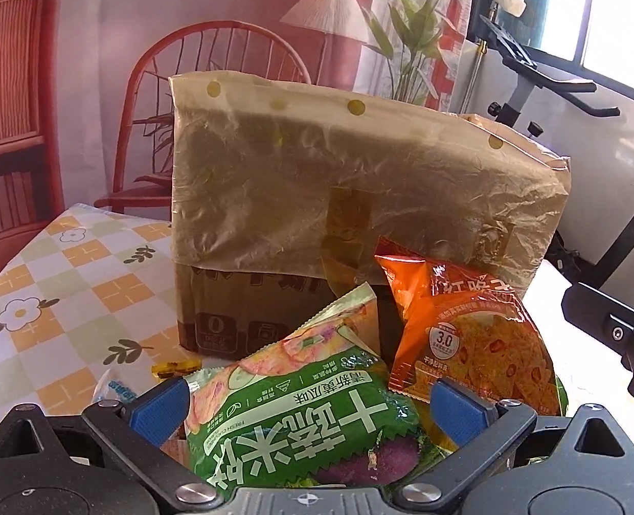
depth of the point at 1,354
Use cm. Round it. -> 26
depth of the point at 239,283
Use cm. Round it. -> 28
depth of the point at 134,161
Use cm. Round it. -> 66
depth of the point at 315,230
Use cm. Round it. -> 26
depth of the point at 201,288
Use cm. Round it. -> 29
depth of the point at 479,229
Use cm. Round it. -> 26
